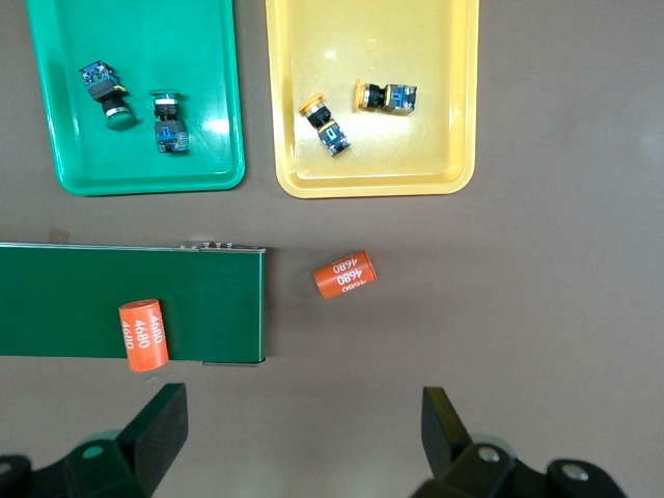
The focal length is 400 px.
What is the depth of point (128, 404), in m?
0.62
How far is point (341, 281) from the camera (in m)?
0.55
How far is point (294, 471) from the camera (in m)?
0.64
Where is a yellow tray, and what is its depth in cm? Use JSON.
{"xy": [381, 42], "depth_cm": 52.7}
